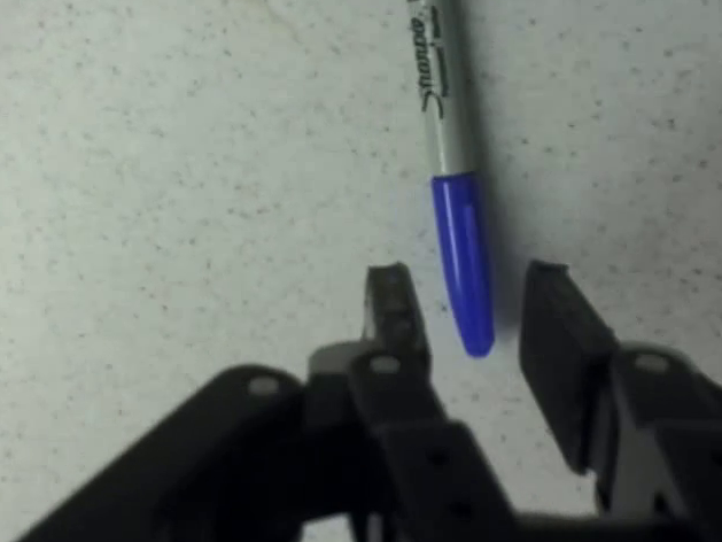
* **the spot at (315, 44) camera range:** 232 millimeters
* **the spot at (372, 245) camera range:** 246 millimeters
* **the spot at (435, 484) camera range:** 95 millimeters
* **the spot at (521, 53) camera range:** 224 millimeters
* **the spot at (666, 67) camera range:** 220 millimeters
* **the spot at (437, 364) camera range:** 255 millimeters
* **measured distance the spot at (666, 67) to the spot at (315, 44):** 93 millimeters
